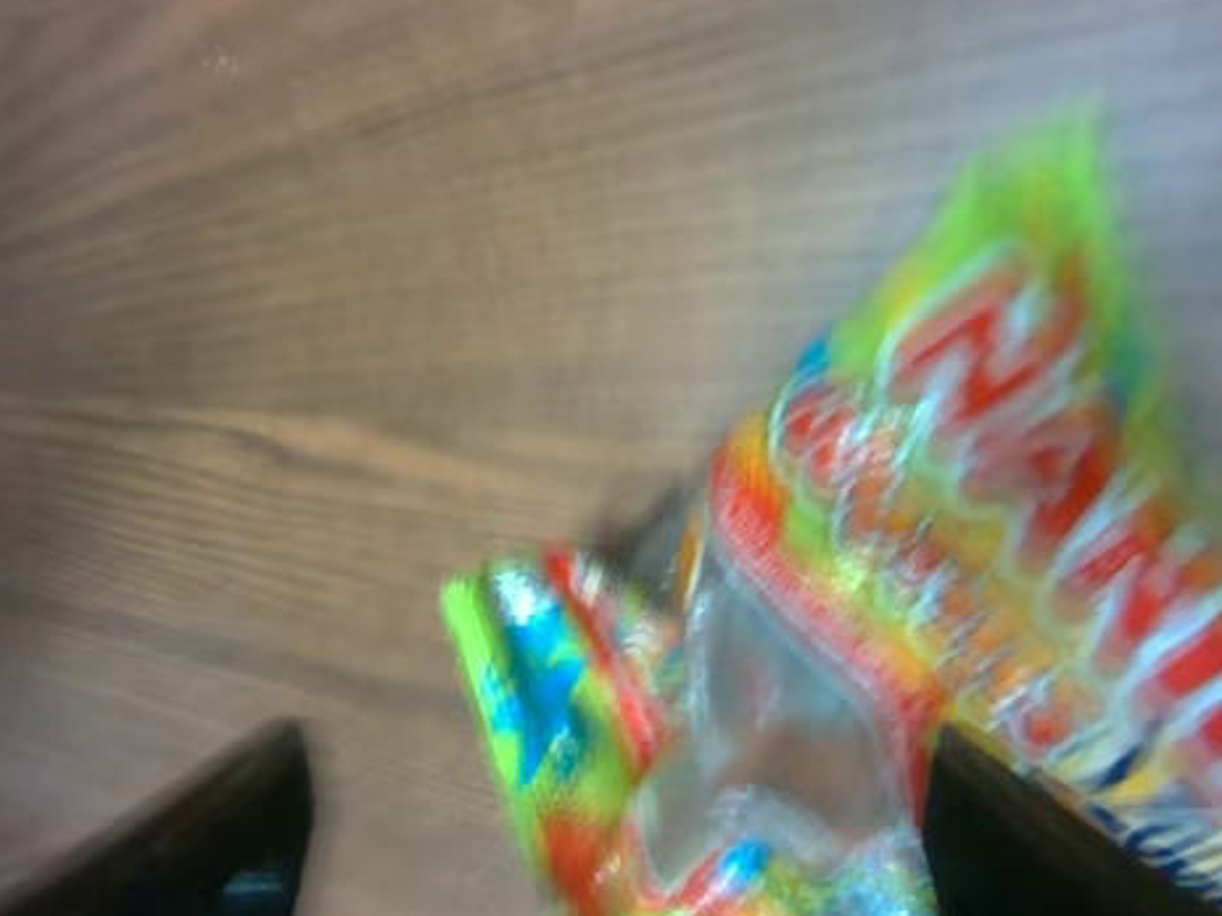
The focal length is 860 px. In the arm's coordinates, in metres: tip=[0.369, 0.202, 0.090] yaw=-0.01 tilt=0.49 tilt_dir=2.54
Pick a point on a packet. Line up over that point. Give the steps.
Packet: at (964, 563)
Spot straight below the gripper: (755, 601)
Offset right in the image ≈ 0.034 m
Offset up in the image ≈ 0.012 m
Image right, in the arm's axes = (cos(yaw), sin(yaw)) = (cos(-0.01), sin(-0.01)) = (1.000, -0.010)
Image up, in the arm's axes = (-sin(yaw), cos(yaw)) = (0.010, 1.000)
Move = offset right × image right + offset up × image up = 0.034 × (1.000, -0.010) + 0.012 × (0.010, 1.000) = (0.034, 0.012) m
New position = tip + move = (0.369, 0.202) + (0.034, 0.012) = (0.403, 0.214) m
Length of the move = √(0.034² + 0.012²) = 0.036 m
Lined up to begin with (within 0.02 m)? 0.036 ≥ 0.02, so no
